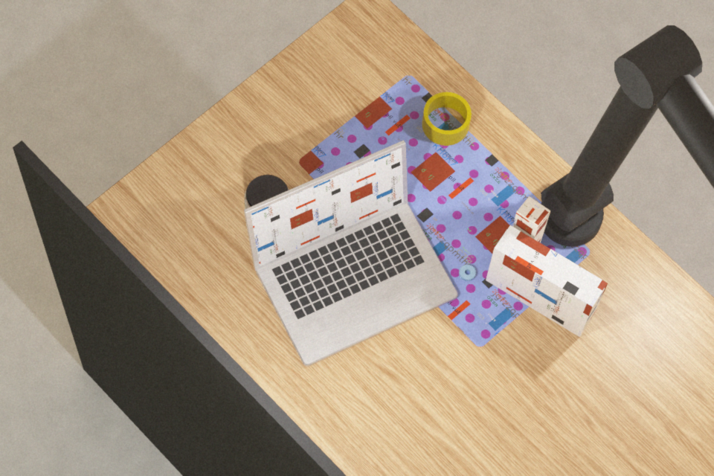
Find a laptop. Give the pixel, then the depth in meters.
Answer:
[346, 256], 3.306 meters

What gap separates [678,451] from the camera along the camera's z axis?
3187mm

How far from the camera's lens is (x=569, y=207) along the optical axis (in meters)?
3.224

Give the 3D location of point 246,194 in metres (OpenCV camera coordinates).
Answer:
(-0.201, -0.079, 3.229)

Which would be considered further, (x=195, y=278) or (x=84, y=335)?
(x=84, y=335)

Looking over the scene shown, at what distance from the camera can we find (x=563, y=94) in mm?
4324

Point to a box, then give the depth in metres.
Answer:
(545, 280), 3.155 metres

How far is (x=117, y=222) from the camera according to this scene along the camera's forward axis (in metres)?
3.332

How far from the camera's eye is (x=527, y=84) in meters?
4.332

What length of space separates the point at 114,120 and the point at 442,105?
3.608 ft

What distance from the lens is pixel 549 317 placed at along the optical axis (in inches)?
128.96

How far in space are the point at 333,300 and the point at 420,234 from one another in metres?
0.212

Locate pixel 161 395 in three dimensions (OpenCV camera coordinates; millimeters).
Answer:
(-382, 306, 3447)

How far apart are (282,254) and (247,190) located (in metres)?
0.145

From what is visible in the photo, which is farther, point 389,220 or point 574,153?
point 574,153

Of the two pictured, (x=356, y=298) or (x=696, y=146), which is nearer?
(x=696, y=146)

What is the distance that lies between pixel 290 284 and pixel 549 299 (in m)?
0.478

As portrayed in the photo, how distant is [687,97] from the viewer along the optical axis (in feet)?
8.842

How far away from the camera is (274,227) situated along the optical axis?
3203mm
